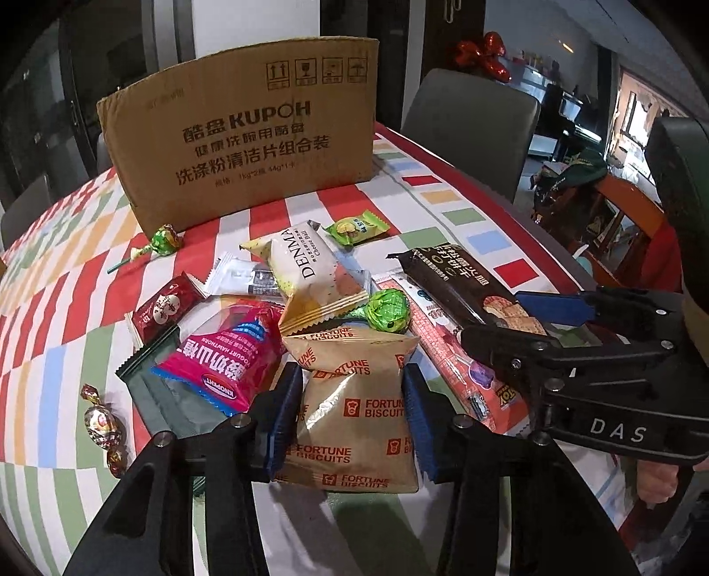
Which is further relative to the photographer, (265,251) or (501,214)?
(501,214)

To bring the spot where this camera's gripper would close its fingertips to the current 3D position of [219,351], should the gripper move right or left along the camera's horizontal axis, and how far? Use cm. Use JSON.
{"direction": "left", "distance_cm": 5.6}

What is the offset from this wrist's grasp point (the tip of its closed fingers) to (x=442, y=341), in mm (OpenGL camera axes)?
(48, 14, -6)

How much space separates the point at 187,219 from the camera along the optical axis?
0.674 ft

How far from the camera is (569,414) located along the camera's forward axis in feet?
0.200

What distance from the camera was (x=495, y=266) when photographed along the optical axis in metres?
0.187

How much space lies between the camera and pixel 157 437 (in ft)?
0.197

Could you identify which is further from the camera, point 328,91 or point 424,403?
point 328,91

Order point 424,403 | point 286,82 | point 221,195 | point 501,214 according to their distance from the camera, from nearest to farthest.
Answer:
point 424,403
point 286,82
point 221,195
point 501,214

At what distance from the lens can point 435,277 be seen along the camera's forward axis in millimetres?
146

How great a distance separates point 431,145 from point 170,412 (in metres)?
0.801

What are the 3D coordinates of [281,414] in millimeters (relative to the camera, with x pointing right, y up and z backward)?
(-22, -36, -79)

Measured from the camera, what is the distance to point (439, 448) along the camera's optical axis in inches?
2.59

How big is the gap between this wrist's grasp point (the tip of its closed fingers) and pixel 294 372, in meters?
0.038

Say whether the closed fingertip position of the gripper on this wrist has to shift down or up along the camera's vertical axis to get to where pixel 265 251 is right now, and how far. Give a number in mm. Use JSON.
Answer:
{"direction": "up", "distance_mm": 60}

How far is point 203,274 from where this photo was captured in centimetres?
17.8

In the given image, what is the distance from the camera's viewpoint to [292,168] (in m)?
0.213

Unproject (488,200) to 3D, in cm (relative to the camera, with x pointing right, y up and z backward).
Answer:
(14.4, 10.6, -24.7)

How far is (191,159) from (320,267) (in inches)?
5.92

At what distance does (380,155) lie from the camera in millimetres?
307

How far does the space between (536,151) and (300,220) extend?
3361mm

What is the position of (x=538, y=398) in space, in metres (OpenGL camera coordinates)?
(0.062, -0.032, -0.070)

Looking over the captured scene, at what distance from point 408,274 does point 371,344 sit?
6.3 cm

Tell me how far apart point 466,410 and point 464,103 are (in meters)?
0.729

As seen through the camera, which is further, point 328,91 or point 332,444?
point 328,91

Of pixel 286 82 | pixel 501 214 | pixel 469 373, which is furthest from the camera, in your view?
pixel 501 214

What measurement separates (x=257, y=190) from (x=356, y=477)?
0.740 feet
